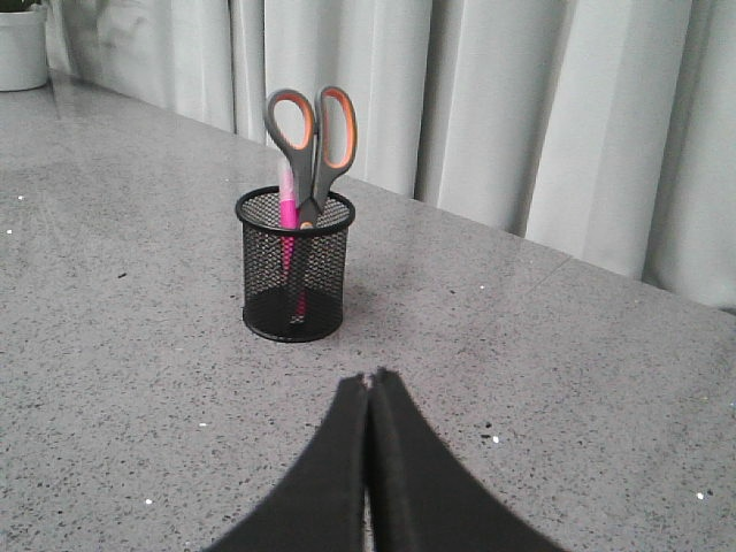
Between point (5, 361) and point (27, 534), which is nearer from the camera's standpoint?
point (27, 534)

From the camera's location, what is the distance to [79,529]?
278 mm

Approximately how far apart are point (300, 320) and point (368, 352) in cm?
5.7

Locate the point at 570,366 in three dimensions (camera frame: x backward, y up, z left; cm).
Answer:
(-43.6, -7.9, -15.3)

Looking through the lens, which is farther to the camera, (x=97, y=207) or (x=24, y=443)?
(x=97, y=207)

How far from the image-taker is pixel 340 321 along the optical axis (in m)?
0.455

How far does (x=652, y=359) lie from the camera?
0.457 meters

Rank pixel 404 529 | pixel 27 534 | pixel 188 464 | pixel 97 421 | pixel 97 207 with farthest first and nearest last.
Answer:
pixel 97 207, pixel 97 421, pixel 188 464, pixel 27 534, pixel 404 529

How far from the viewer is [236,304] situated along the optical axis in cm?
46.5

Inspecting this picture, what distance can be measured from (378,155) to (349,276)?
250 mm

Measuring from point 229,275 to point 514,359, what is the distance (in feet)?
0.840

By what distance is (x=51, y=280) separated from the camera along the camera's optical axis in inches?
18.51

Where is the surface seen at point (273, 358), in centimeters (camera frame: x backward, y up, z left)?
(-40.9, -6.8, 7.2)

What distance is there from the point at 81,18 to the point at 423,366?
99.0cm

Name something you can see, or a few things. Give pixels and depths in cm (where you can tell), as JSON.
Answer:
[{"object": "scissors", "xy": [311, 144], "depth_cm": 43.4}, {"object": "pen", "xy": [286, 224]}]

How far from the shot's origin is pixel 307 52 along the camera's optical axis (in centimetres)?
74.1

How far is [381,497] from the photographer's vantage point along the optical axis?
0.084 meters

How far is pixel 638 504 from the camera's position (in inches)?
12.81
